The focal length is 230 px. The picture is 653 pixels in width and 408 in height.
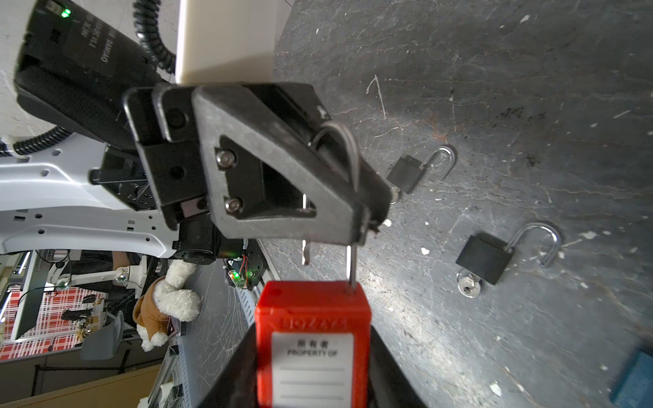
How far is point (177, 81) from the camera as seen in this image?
0.340 feet

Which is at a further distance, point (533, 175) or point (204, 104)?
point (533, 175)

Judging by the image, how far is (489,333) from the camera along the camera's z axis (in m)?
0.192

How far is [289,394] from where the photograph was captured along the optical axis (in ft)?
0.239

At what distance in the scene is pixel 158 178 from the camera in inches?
4.01

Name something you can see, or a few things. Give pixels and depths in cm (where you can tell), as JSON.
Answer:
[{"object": "raised shackle", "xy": [354, 166]}, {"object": "tabletop", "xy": [495, 88], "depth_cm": 21.6}]

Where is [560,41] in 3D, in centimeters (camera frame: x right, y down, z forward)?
(20.4, -12.5, 18.8)

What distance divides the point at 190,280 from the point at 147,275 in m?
0.617

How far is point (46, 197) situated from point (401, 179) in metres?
0.364

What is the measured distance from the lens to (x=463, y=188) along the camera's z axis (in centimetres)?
22.1

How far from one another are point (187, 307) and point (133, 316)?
0.214 m

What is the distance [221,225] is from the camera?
0.375 feet

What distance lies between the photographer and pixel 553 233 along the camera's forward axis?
0.171 metres

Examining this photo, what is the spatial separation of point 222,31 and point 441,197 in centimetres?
22.8

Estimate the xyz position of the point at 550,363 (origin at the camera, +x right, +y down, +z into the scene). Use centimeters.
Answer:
(17.3, 10.8, 16.5)

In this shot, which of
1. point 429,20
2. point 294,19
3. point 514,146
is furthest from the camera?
point 294,19

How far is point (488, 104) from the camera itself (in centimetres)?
21.8

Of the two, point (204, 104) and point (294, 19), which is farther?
point (294, 19)
